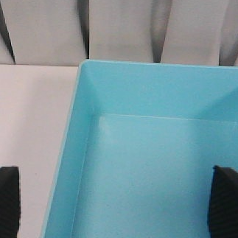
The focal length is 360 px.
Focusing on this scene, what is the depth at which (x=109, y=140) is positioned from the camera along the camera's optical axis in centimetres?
51.1

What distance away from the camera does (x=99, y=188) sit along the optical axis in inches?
18.34

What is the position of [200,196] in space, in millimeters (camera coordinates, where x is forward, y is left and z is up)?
(463, -103, -98)

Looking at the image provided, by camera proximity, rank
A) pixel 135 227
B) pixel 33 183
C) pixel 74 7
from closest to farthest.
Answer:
pixel 135 227
pixel 33 183
pixel 74 7

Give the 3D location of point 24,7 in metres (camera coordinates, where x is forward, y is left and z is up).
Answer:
(0.507, 0.133, 0.157)

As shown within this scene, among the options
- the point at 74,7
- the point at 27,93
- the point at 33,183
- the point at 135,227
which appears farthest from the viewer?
the point at 27,93

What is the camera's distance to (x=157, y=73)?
0.47 metres

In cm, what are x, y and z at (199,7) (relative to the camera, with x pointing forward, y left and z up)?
(50.3, -11.3, 15.5)

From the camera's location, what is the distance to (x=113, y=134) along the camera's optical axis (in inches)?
20.38

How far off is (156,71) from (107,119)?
0.11m

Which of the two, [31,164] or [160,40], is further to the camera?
[160,40]

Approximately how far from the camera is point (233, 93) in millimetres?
491

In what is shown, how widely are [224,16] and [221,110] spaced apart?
5.24 inches

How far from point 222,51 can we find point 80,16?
0.24m

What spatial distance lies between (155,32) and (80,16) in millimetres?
125

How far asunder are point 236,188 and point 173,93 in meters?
0.40

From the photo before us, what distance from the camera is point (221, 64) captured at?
62.4 centimetres

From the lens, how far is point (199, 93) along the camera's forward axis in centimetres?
49.5

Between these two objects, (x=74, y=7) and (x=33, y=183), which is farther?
(x=74, y=7)

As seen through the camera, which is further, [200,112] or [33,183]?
[200,112]

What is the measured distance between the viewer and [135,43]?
0.58 meters

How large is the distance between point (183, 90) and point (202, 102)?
37 millimetres

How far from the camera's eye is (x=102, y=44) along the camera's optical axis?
570 millimetres
